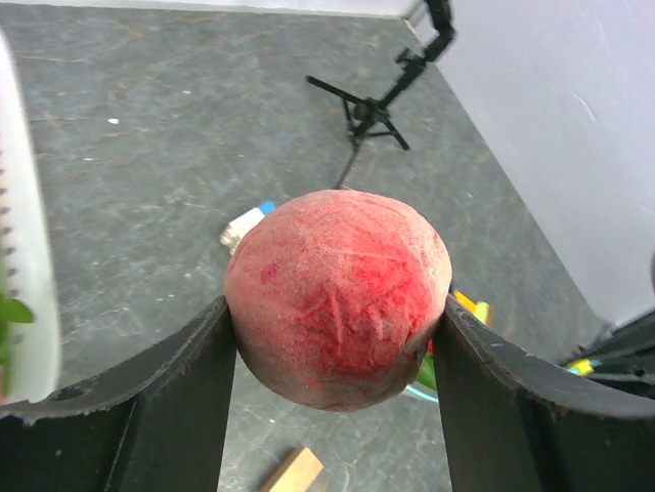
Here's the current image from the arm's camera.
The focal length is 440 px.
Input: How far from the camera would you say the spot at pixel [200, 458] is, in centimeters? Write numbers in words.
Output: ten centimetres
Input: What's the range from the camera to the spot at pixel [417, 92], in centimeters? Write numbers in words.
Output: seventy-eight centimetres
Input: How much distance separates the camera from the spot at pixel [269, 44], in centimeters? Write numbers in words.
Output: sixty-three centimetres
Input: So how far is the spot at pixel [417, 92] from the spot at pixel [130, 400], in centimeters? Write numbers in words.
Output: eighty centimetres
Input: What's the distance to the spot at pixel [211, 179] from the camera position, in centimeters? Write numbers in words.
Output: forty-nine centimetres
